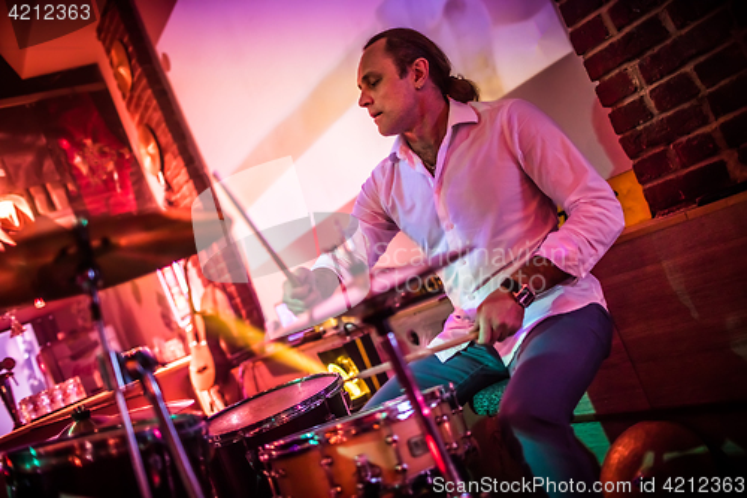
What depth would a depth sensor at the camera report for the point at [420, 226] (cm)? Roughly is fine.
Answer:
159
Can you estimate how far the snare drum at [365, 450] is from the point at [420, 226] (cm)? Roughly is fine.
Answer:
62
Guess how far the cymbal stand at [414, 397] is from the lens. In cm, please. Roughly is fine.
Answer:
104
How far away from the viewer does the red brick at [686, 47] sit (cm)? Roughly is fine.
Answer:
129
